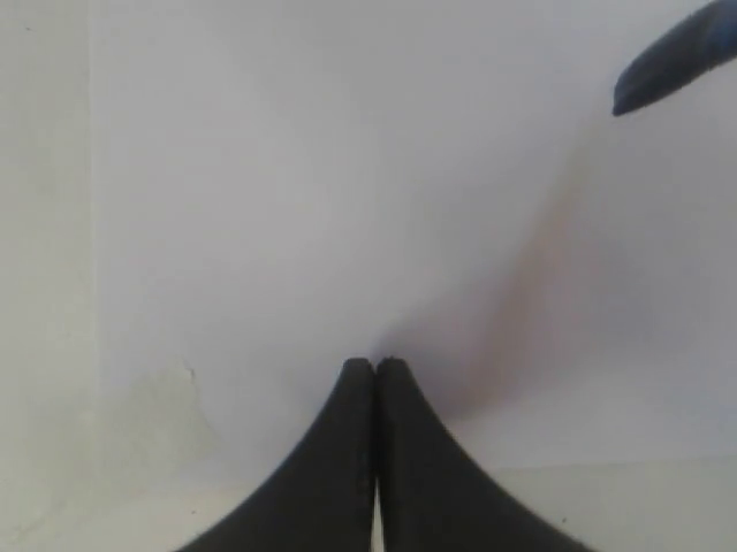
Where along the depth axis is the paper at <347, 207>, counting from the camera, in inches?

5.0

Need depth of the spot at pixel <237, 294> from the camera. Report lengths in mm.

124

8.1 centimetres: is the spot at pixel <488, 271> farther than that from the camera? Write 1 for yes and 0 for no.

1

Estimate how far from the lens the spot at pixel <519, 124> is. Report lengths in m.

0.131

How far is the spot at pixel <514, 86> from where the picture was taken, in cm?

13.1

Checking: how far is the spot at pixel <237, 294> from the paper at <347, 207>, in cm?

3.1

